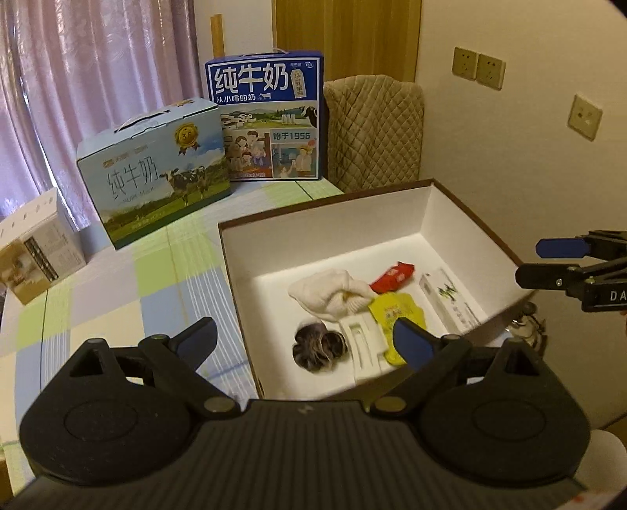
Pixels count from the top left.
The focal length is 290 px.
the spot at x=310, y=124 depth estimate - 56 cm
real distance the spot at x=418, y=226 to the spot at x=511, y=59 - 58 cm
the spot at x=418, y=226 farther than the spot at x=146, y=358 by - 42 cm
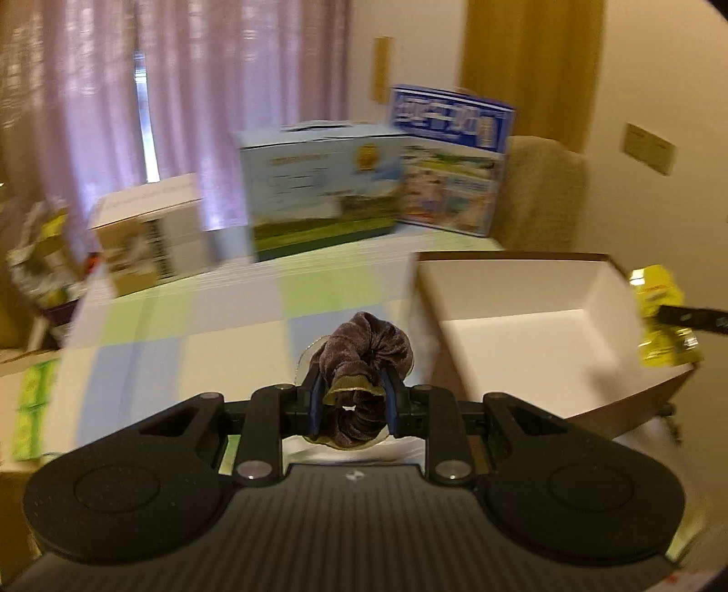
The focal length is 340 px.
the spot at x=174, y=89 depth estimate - 105 cm
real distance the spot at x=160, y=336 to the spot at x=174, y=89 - 117 cm
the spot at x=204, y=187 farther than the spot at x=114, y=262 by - 93 cm
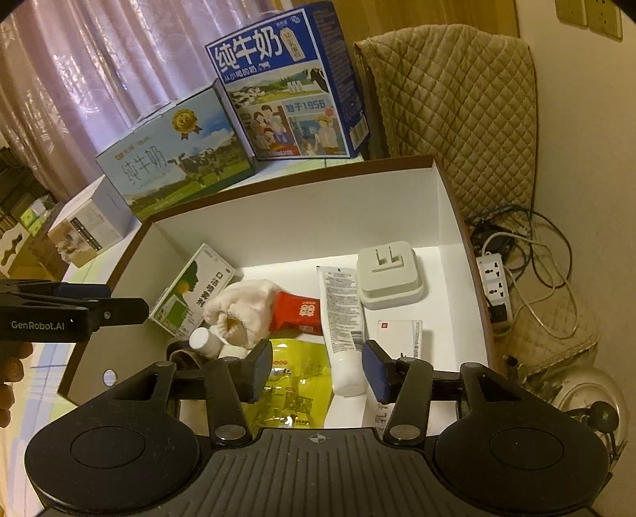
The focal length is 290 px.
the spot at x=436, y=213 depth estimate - 28 cm
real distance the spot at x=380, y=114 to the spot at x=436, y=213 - 36 cm
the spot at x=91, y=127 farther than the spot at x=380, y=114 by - 60 cm
